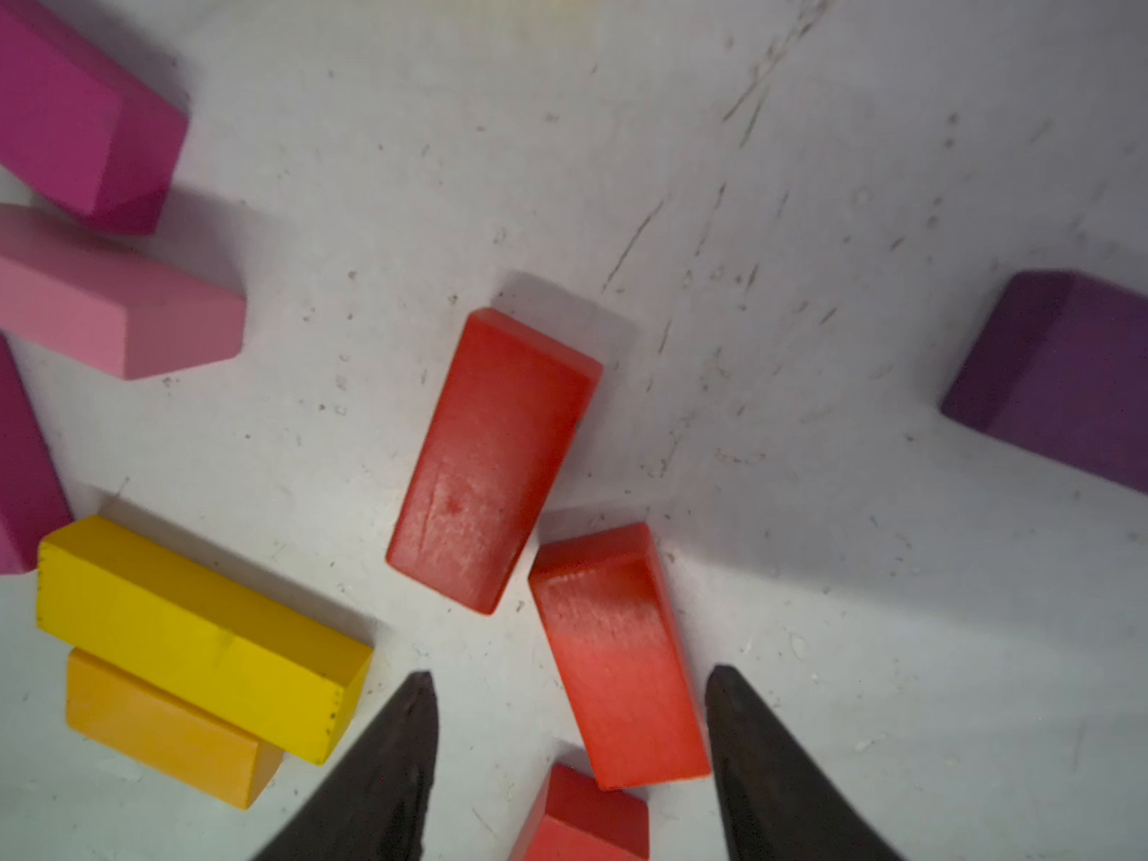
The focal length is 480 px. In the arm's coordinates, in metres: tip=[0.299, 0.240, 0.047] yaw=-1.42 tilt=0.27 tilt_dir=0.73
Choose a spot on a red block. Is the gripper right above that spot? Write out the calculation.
Red block: at (613, 657)
Spot straight below the gripper: (581, 637)
Error right in the picture ~ 0.007 m
Error up in the picture ~ -0.004 m
Picture right, in the arm's axes = (cos(yaw), sin(yaw)) = (cos(-1.42), sin(-1.42)) = (0.150, -0.989)
Picture up, in the arm's axes = (-sin(yaw), cos(yaw)) = (0.989, 0.150)
Move = error right * picture right + error up * picture up = 0.007 * (0.150, -0.989) + (-0.004) * (0.989, 0.150) = (-0.003, -0.008) m
New position = tip + move = (0.299, 0.240) + (-0.003, -0.008) = (0.296, 0.232) m
Distance to move = sqrt((-0.003)**2 + (-0.008)**2) = 0.009 m
Lined up (within 0.02 m)? 0.009 < 0.02, so yes
